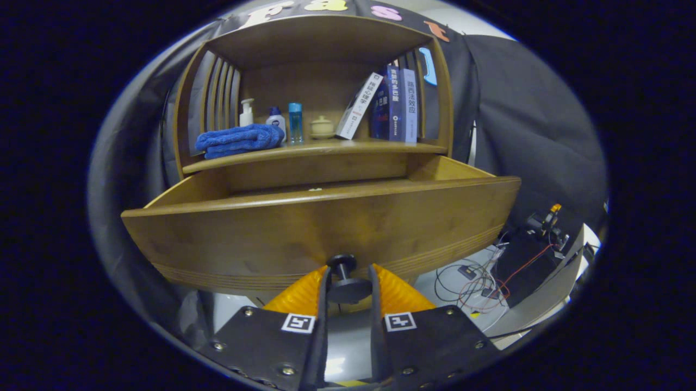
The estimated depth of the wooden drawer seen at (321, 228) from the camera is 131 millimetres.
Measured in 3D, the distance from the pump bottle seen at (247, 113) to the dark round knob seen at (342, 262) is 554 millimetres.
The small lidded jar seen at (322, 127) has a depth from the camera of 467 millimetres.
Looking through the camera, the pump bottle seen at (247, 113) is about 410 millimetres away.
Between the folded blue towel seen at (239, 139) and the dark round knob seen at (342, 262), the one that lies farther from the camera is the folded blue towel.
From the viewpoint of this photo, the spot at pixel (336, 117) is 554 millimetres away.
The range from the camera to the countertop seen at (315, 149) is 267 millimetres.
